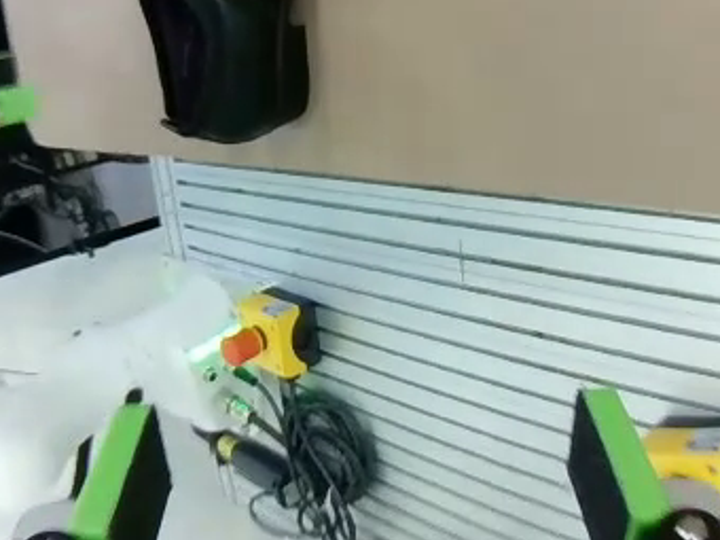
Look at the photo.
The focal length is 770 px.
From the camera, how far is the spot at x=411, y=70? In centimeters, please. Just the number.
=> 46.7
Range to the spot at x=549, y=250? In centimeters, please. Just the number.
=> 60.6
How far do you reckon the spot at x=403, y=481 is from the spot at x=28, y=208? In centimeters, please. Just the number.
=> 332.9
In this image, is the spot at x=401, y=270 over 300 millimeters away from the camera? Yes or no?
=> Yes
